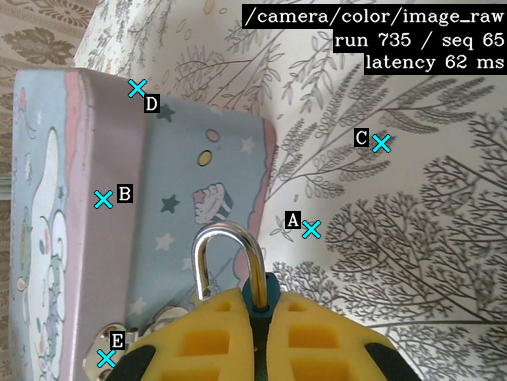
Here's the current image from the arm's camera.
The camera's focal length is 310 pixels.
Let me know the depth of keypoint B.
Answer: 8.7 cm
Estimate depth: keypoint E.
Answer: 10.0 cm
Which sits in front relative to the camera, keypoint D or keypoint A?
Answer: keypoint D
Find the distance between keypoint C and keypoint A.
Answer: 4.1 cm
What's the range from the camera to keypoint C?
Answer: 10.0 cm
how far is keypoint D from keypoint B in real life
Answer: 3.4 cm
